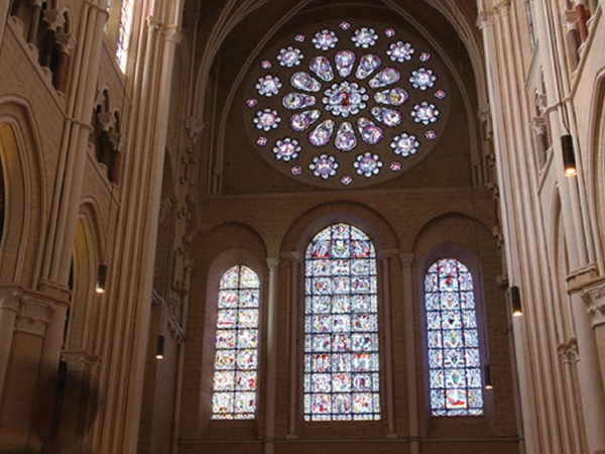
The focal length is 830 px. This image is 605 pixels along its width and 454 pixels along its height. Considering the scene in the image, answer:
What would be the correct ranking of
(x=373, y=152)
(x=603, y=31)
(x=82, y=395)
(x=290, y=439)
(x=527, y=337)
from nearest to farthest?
(x=82, y=395), (x=603, y=31), (x=527, y=337), (x=290, y=439), (x=373, y=152)

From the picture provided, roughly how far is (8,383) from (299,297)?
39.4 ft

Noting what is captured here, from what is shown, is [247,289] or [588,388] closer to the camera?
[588,388]

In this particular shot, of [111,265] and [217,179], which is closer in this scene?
[111,265]

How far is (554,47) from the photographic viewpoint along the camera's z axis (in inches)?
459

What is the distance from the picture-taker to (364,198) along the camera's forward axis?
22.0m

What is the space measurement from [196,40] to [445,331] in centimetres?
1009

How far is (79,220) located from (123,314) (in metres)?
1.98

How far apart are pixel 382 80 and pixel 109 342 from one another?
44.4ft

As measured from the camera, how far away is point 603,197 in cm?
1016

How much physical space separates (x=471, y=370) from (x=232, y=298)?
6.47 m

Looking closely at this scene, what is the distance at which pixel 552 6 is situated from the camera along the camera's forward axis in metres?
11.8

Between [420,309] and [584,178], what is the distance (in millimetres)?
10838

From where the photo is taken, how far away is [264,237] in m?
21.8

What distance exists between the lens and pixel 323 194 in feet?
72.8

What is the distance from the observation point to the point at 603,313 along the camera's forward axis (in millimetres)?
9633

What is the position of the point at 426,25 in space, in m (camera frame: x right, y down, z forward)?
(3.62, -5.90, 24.22)

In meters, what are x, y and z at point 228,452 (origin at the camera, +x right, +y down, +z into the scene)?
(-1.76, 5.35, 19.62)

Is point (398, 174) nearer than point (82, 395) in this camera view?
No

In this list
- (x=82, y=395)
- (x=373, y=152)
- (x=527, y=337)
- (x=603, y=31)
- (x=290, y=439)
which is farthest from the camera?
(x=373, y=152)

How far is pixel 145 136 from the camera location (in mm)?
15594

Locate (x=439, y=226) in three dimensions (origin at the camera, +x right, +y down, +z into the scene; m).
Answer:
(3.58, -0.01, 21.64)

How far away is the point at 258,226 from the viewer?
22.0m
